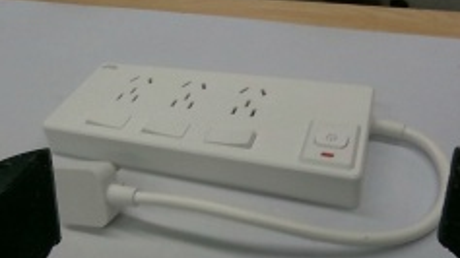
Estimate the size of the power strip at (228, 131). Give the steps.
Real size ≈ 21.0 cm
Edge pixels: (54, 111), (365, 147)
Size in the image = √((365 − 54)² + (147 − 111)²) = 313 px
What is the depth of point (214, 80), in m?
0.31
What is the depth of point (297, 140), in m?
0.24
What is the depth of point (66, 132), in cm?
28.7
